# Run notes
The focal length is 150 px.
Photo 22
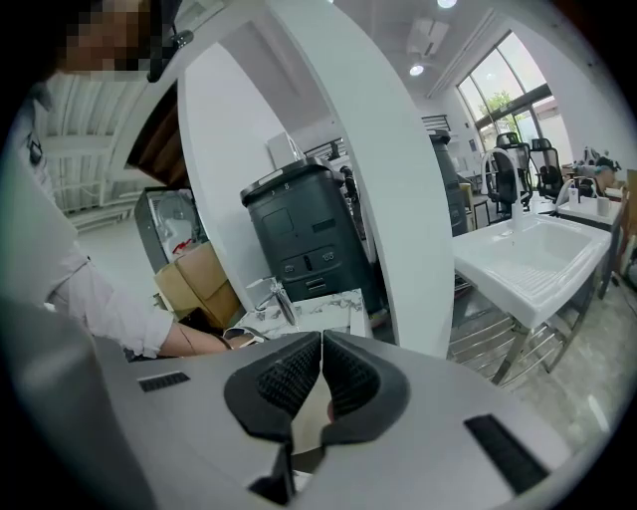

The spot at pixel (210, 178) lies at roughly 761 millimeters from the camera.
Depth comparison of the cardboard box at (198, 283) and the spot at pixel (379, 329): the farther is the spot at pixel (379, 329).
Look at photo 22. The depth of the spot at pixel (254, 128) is 1398 millimeters.
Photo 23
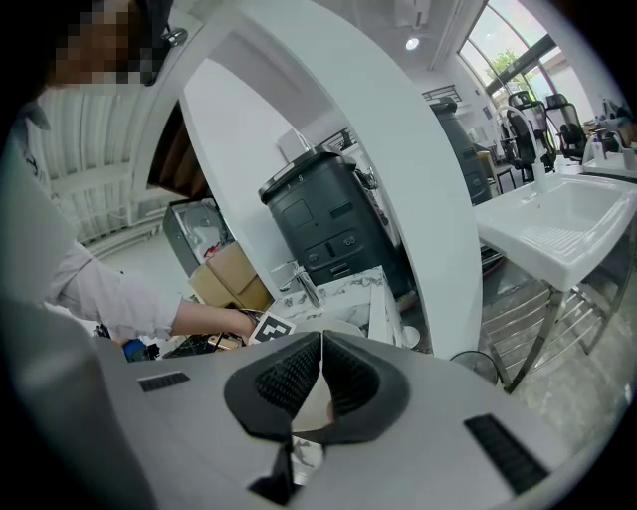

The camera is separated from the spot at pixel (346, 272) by 835 millimeters.
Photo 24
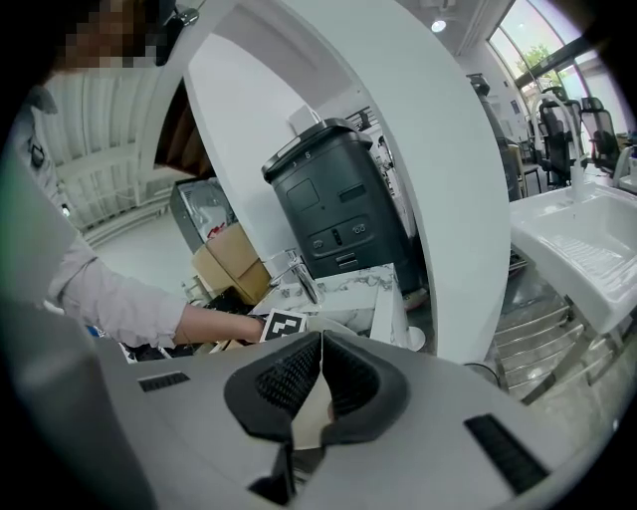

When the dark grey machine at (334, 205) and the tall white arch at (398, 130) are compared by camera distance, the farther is the dark grey machine.
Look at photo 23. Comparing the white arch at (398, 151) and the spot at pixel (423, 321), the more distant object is the spot at pixel (423, 321).
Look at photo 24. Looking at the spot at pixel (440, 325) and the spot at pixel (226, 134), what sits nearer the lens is the spot at pixel (440, 325).
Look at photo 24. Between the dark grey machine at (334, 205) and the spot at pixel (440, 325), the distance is 627 millimeters.
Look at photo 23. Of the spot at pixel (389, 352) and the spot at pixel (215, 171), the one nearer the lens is the spot at pixel (389, 352).
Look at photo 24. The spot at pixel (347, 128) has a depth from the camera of 533 millimeters.
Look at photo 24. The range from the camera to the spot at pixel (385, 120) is 228 millimeters.
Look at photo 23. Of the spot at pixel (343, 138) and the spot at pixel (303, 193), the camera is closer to the spot at pixel (303, 193).
